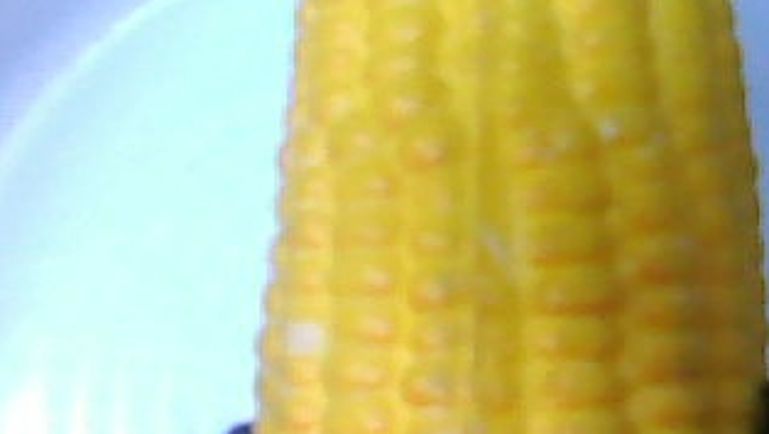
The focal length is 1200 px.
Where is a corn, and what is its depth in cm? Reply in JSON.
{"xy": [515, 334], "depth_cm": 9.0}
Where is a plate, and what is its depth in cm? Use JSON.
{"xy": [13, 317], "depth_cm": 20.5}
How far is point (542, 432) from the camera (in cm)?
8.8
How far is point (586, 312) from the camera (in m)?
0.090
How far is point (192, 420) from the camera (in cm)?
19.9
